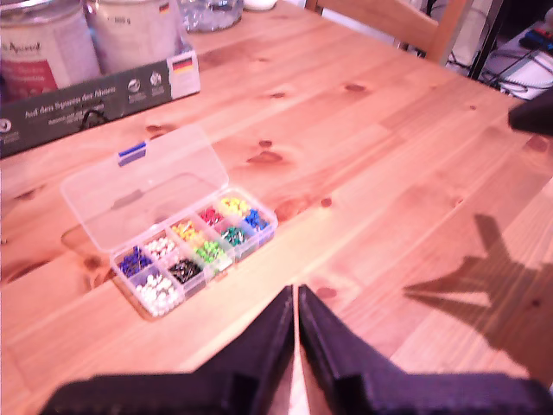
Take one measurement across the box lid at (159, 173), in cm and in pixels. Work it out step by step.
Actual span ≈ 12.7 cm
Opposite edges: (79, 220), (210, 145)
Span in pixels = √((210 - 79)² + (220 - 145)²) = 151 px
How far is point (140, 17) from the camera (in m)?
0.41
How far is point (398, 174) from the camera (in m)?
0.41
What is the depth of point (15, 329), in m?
0.27
